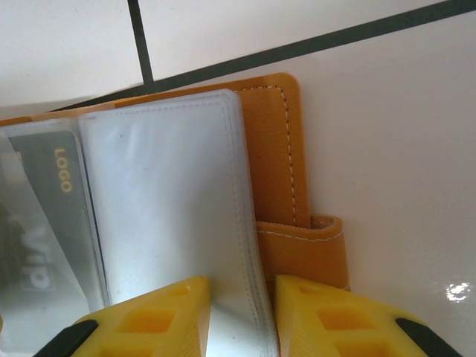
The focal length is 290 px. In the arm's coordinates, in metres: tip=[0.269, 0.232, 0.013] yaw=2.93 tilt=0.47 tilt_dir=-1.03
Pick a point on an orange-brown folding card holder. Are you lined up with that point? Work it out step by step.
Orange-brown folding card holder: at (301, 243)
Going straight down, the gripper lands at: (244, 290)
Offset right in the picture ≈ 0.019 m
Offset up in the picture ≈ 0.018 m
Picture right, in the arm's axes = (cos(yaw), sin(yaw)) = (cos(2.93), sin(2.93)) = (-0.978, 0.210)
Picture up, in the arm's axes = (-sin(yaw), cos(yaw)) = (-0.210, -0.978)
Move = offset right · picture right + offset up · picture up = 0.019 · (-0.978, 0.210) + 0.018 · (-0.210, -0.978) = (-0.022, -0.014) m
Goal = tip + move = (0.269, 0.232) + (-0.022, -0.014) = (0.247, 0.218) m
Distance to move = √((-0.022)² + (-0.014)²) = 0.026 m
Lined up (within 0.02 m)? 0.026 ≥ 0.02, so no
